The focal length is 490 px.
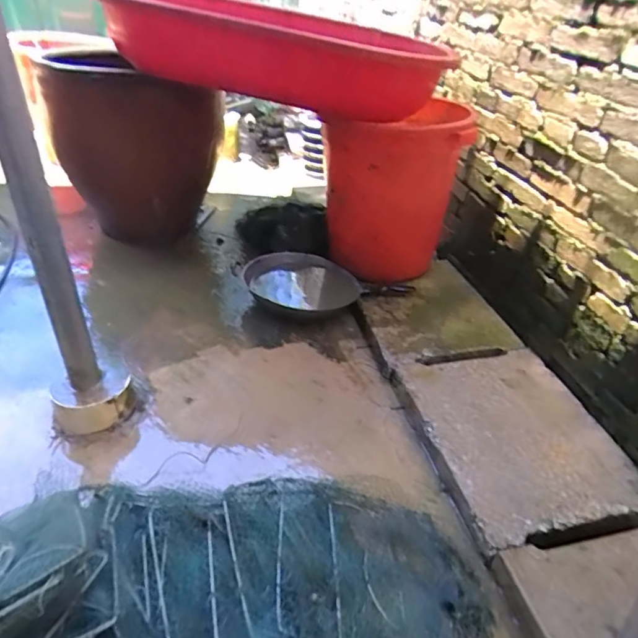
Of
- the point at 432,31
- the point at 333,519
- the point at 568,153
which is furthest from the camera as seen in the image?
the point at 432,31

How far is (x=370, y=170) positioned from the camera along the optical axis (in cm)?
134.5

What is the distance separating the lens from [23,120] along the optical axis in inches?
27.31

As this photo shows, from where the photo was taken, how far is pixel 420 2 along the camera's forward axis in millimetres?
1555

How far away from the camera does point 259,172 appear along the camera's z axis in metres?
2.433

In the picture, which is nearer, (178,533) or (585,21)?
(178,533)

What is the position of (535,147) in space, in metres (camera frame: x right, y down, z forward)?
(0.546, -0.432, 1.225)

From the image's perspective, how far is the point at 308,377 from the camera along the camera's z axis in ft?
4.051

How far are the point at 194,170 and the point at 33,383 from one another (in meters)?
0.864

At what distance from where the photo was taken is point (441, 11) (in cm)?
142.5

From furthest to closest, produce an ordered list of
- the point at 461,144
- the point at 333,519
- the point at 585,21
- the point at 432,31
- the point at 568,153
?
the point at 432,31 → the point at 461,144 → the point at 568,153 → the point at 585,21 → the point at 333,519

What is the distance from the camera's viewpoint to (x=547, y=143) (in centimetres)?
117.4

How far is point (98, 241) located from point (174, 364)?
0.671m

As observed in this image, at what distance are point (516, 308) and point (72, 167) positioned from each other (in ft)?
4.853

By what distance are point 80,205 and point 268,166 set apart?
1030 millimetres

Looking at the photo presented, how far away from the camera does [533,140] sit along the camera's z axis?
1219 millimetres

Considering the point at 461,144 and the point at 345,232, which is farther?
the point at 345,232

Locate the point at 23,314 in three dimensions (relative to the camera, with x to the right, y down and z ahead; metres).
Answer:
(-0.775, -0.011, 1.274)

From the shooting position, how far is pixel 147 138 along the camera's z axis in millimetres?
1573

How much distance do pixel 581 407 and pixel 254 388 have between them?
761 millimetres

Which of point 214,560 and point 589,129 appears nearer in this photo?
point 214,560

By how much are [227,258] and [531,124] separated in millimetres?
978

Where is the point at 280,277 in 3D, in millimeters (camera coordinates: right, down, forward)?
(-201, -218, 2570)
